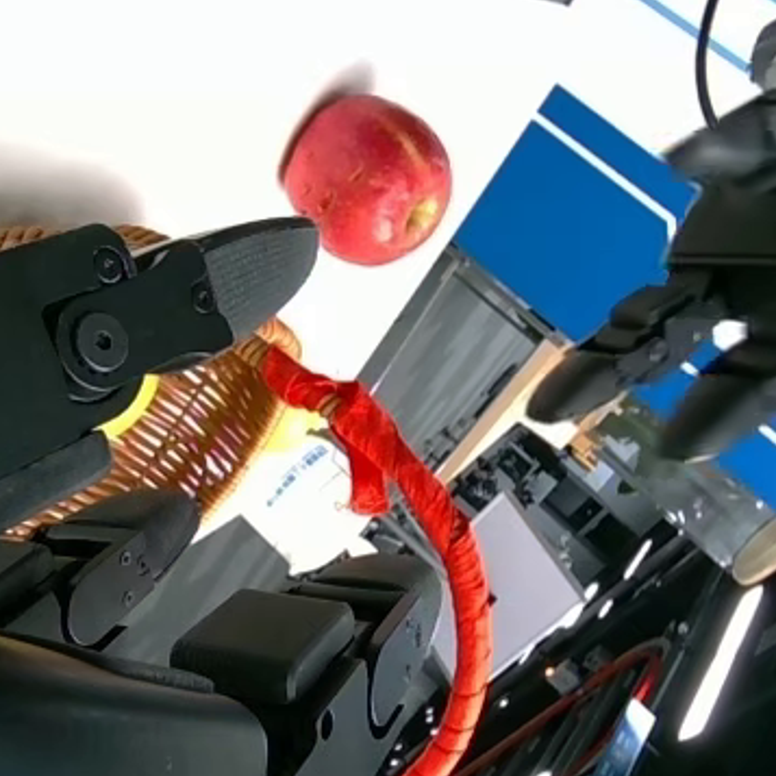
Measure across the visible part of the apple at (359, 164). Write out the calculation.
Physical size ~ 8.0 cm
Edge pixels: (317, 109), (420, 244)
Size in pixels = sqrt((420 - 317)**2 + (244 - 109)**2) = 170 px
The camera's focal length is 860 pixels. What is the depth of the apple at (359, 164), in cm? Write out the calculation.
Distance = focal length * physical size / size in pixels = 860 * 8.0 / 170 = 40.5 cm
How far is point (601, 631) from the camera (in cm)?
529.5
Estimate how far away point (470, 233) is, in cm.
129.6
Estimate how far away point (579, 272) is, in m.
1.225
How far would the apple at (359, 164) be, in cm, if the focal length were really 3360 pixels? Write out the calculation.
Distance = focal length * physical size / size in pixels = 3360 * 8.0 / 170 = 158.1 cm
